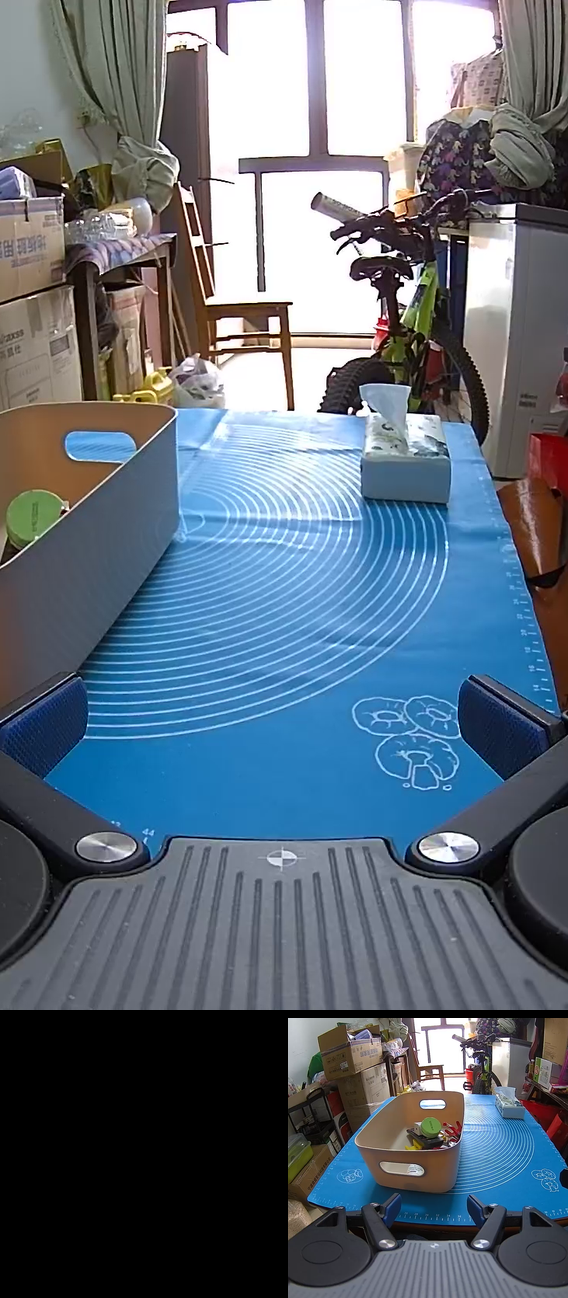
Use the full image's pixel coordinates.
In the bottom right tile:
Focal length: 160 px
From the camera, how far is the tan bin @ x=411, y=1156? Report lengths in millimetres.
250 millimeters.

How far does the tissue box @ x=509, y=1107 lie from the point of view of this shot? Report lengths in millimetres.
514 millimeters.

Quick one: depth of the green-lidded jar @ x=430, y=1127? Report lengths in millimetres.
371 millimeters.

